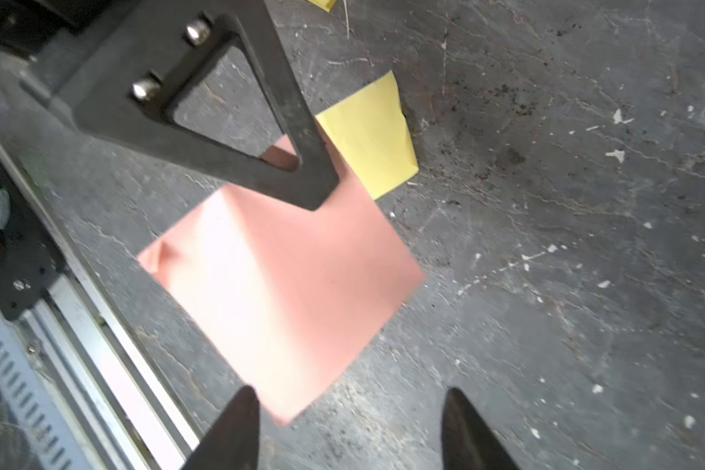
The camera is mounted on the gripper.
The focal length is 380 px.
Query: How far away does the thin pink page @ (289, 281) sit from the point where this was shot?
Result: 13.8 centimeters
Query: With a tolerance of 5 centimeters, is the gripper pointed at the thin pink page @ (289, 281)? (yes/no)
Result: Yes
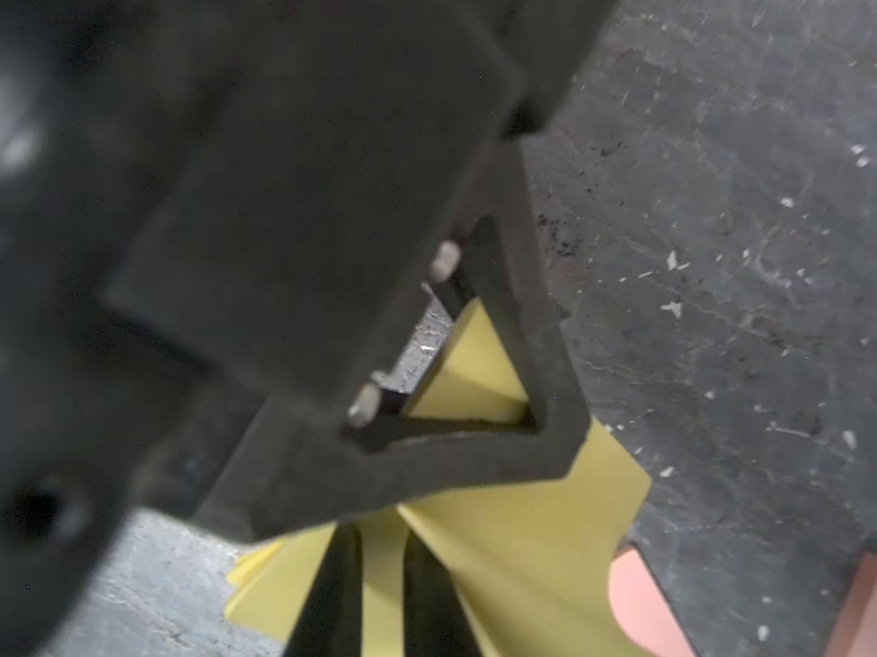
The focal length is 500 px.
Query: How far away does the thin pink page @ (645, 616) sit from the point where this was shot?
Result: 25.0 centimeters
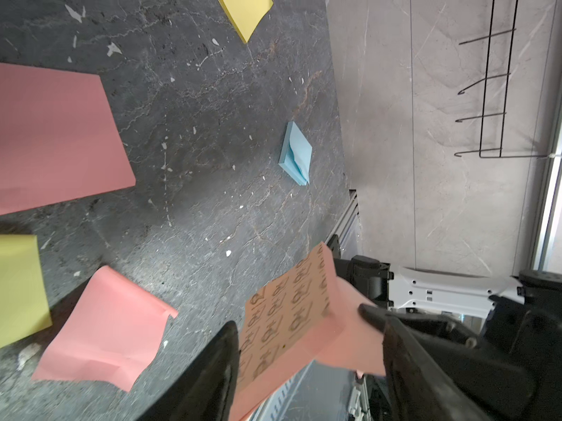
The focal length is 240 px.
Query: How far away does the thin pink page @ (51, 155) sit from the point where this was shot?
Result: 14.5 centimeters
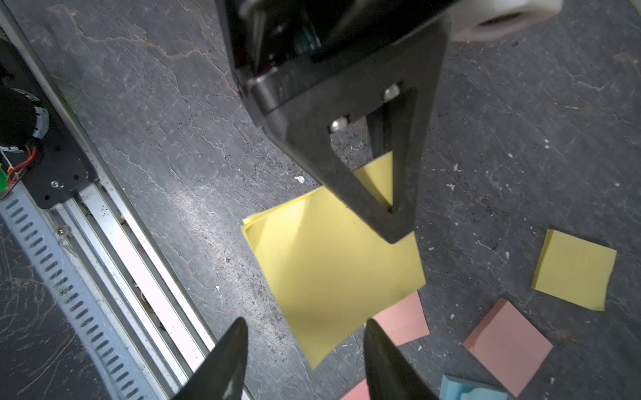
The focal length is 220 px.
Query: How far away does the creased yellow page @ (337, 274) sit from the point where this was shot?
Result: 11.2 centimeters
